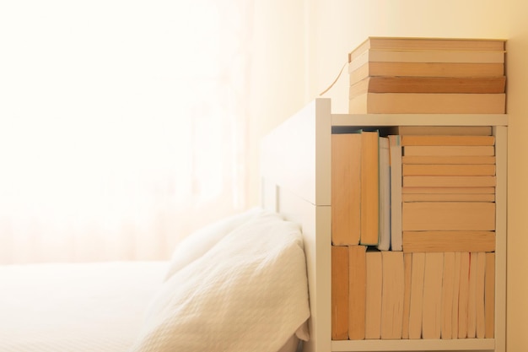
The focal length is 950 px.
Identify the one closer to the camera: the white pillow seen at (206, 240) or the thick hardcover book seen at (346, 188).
thick hardcover book

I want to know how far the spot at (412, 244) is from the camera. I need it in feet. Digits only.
4.6

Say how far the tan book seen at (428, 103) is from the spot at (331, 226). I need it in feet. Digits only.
0.8

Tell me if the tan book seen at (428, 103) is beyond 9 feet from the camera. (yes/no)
No.

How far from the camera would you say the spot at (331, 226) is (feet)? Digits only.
4.5

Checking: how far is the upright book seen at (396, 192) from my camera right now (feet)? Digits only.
4.6

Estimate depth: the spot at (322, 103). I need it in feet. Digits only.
4.5

